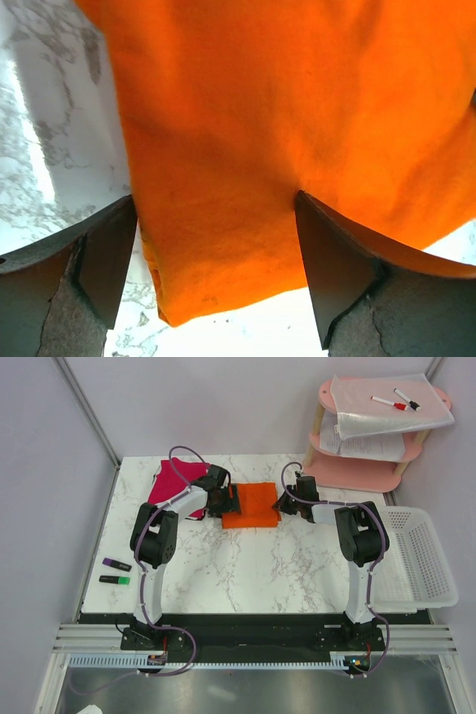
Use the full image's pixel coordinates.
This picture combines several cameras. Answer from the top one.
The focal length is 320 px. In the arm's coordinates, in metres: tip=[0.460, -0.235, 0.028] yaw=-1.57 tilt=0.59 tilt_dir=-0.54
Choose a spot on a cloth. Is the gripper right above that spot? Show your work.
Cloth: pixel (263, 128)
Going straight down, the gripper lands at: (215, 202)
Error right in the image ≈ 0.017 m
Error up in the image ≈ 0.037 m
Image right, in the arm's axes = (cos(yaw), sin(yaw)) = (cos(-1.57), sin(-1.57)) = (0.001, -1.000)
Image up, in the arm's axes = (-sin(yaw), cos(yaw)) = (1.000, 0.001)
Move = error right × image right + error up × image up = 0.017 × (0.001, -1.000) + 0.037 × (1.000, 0.001) = (0.037, -0.017) m
Target = tip + move = (0.460, -0.235) + (0.037, -0.017) = (0.497, -0.252) m
Length of the move = √(0.037² + (-0.017)²) = 0.041 m
Lined up (within 0.02 m)? 0.041 ≥ 0.02, so no
